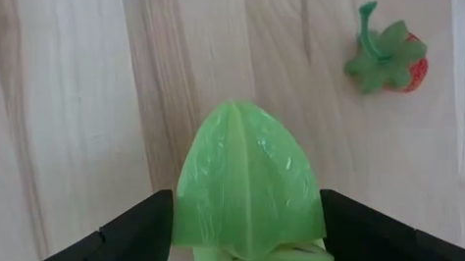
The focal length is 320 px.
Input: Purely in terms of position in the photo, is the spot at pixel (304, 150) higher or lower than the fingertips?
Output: In the photo, the spot at pixel (304, 150) appears higher than the fingertips.
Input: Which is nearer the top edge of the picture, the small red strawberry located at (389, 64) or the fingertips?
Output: The small red strawberry located at (389, 64) is closer to the top edge than the fingertips.
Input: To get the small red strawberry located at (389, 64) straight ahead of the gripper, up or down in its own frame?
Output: In the gripper's own frame, the vertical direction toward the small red strawberry located at (389, 64) is up.
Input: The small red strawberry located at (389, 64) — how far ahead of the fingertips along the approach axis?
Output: About 1.1 in, forward only.
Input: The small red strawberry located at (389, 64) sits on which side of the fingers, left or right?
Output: It's right for the small red strawberry located at (389, 64).
